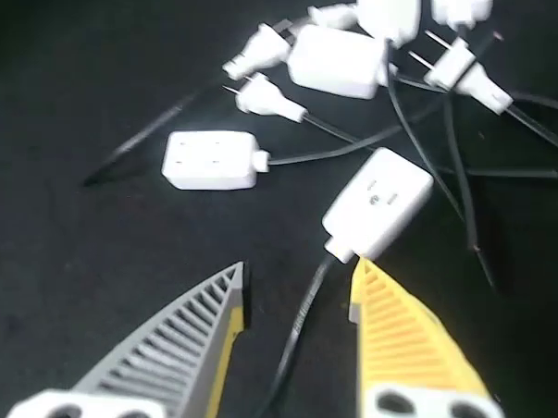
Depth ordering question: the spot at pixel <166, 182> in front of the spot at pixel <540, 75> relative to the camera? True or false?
false

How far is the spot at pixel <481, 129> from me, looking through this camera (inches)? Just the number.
8.0

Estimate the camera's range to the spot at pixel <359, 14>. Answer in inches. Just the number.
8.6

